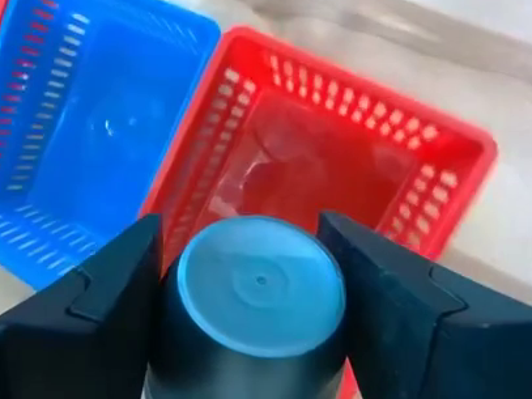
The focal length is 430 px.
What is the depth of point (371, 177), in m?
0.215
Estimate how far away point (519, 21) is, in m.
0.195
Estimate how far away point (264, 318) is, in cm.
7.6
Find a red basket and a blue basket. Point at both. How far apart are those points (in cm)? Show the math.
Red basket: at (302, 141), depth: about 22.5 cm
Blue basket: at (101, 50), depth: about 25.9 cm
Gap across the image: about 12.9 cm
Depth gap = 25.9 - 22.5 = 3.4 cm
Straight-line distance = sqrt(gap across the image^2 + depth gap^2) = sqrt(12.9^2 + 3.4^2) = 13.3 cm
